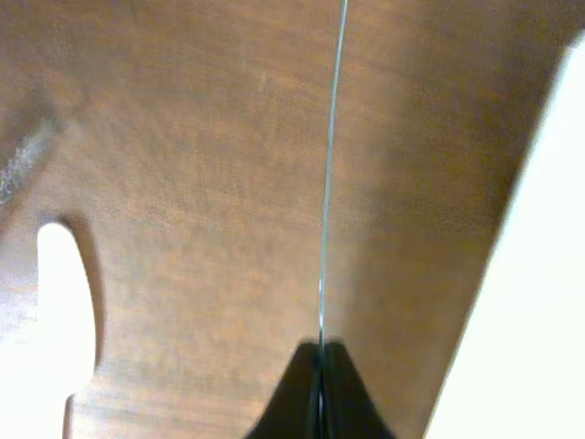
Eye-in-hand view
Figure out whether point (26, 74) or point (94, 310) is nearer the camera.

point (26, 74)

Please give distance of point (26, 74) from point (489, 200). I need it in millimeters. No need to be exact.

185 mm

Find the depth of point (304, 228). I need it in millimeters. No need to be exact.

164 mm

how far away is point (232, 267) from the camera in this shot
I need it in millimeters. No need to be exact.

170 mm

From the camera's viewpoint, is point (489, 200) closer in than point (257, 381)? Reply YES or NO.

YES

Quick one: depth of point (39, 246), in millimeters? No need to be exact.

169 mm

How long would a straight line from point (94, 310) to point (39, 246) be, in millimeters? No need to be exact.

34 mm

What is the direct line distance between point (257, 381) and point (304, 228), in millimeters? No need to be exact.

77 mm

